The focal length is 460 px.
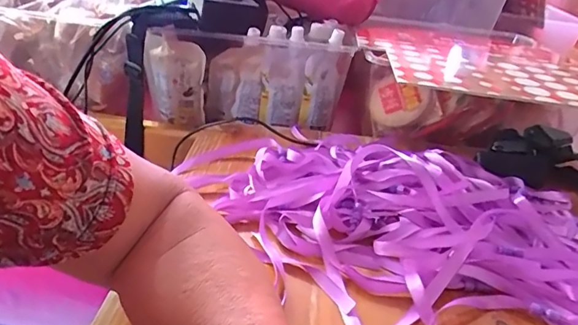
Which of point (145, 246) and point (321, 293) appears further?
point (321, 293)

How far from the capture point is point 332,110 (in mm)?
677

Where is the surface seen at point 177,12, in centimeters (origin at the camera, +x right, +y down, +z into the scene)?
(-14.2, -19.1, 57.9)

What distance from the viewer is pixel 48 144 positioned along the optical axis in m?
0.211

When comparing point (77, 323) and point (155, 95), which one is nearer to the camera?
point (155, 95)

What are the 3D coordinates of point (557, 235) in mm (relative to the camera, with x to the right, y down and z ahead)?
(228, 62, 388)

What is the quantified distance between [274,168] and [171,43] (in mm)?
255

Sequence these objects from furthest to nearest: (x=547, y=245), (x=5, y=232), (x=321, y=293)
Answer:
(x=547, y=245)
(x=321, y=293)
(x=5, y=232)

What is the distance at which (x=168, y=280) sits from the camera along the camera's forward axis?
9.23 inches

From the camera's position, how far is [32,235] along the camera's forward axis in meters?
0.214

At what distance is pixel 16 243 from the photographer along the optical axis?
0.215 meters

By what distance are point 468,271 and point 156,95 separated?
0.470 metres

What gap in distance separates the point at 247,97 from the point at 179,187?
355 millimetres

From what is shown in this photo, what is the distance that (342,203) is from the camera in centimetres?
39.8

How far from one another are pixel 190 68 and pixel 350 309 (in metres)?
0.415

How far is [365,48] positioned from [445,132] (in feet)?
0.517

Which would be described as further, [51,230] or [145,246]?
[145,246]

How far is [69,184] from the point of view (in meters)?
0.218

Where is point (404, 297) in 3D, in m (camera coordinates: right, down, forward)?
(0.081, 0.096, 0.323)

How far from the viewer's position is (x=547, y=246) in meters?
0.366

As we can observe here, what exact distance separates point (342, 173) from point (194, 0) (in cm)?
32.2

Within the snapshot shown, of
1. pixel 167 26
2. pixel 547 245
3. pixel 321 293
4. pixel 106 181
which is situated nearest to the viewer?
pixel 106 181

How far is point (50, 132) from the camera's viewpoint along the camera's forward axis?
214mm
